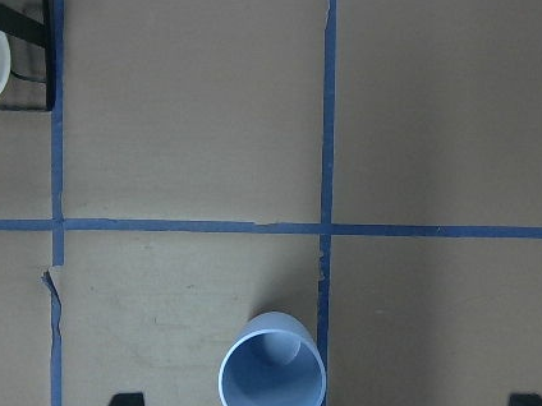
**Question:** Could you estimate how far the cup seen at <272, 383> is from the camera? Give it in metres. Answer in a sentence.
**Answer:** Its depth is about 0.518 metres.

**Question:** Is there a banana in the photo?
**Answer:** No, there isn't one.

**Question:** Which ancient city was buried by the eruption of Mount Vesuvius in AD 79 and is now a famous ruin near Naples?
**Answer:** Pompeii

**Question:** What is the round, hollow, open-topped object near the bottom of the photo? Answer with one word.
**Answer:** Cup

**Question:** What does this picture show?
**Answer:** A view from above of a grey-brown surface marked with strips of blue tape, with a light blue cup near the bottom and part of a black frame in the top left corner.

